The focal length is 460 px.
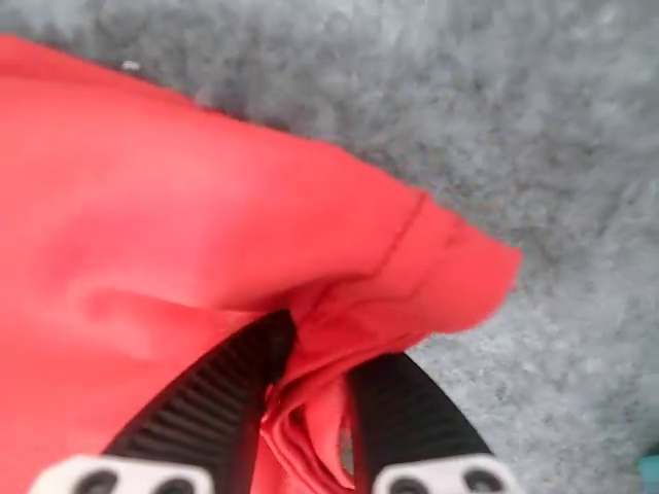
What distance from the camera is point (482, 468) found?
3.01 inches

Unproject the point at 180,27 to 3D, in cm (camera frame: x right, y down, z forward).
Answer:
(-2.9, -4.0, 8.4)

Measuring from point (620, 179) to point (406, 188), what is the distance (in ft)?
0.150

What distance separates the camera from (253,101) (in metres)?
0.091

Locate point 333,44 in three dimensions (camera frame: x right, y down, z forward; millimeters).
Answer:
(-1, -37, 86)

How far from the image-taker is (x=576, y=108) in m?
0.091

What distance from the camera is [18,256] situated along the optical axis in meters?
0.098

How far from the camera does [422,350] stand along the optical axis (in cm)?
12.6

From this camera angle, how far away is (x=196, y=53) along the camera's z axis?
0.087 metres

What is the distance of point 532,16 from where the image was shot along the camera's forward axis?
83 mm

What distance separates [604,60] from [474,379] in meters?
0.086

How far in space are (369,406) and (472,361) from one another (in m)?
0.044

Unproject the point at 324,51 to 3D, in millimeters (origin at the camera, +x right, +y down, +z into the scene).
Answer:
(-3, -36, 86)

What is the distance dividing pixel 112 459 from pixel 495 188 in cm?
8.8

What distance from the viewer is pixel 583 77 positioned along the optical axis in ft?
0.290

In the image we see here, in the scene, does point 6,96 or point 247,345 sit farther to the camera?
point 247,345

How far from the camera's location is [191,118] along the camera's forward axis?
3.46 inches

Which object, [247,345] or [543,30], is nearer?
[543,30]

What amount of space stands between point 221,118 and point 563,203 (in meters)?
0.074
